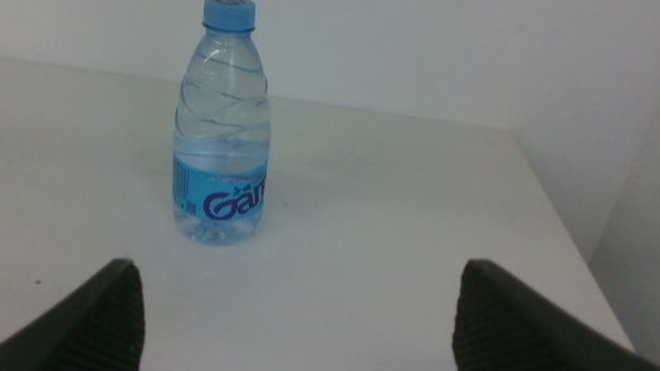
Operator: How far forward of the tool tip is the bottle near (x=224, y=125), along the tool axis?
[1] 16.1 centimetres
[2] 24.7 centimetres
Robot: [2]
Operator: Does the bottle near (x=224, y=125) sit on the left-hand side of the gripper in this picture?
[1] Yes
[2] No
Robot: [1]
